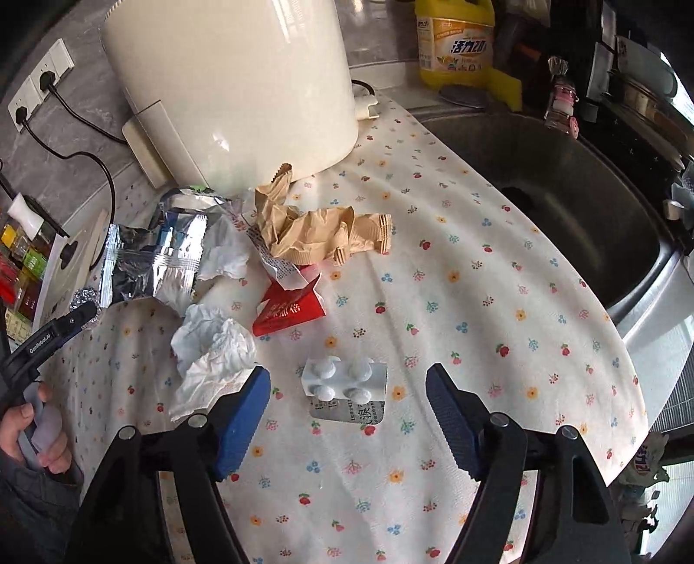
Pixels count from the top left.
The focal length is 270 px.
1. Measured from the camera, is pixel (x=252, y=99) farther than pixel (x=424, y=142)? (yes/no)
no
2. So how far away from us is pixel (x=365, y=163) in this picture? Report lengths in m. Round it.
0.23 m
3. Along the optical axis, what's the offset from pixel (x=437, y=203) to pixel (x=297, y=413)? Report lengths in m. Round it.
-0.05 m
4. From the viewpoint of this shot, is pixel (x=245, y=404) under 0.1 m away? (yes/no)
yes
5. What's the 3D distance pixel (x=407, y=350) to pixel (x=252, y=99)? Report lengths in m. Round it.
0.21 m
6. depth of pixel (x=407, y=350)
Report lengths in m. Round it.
0.15 m
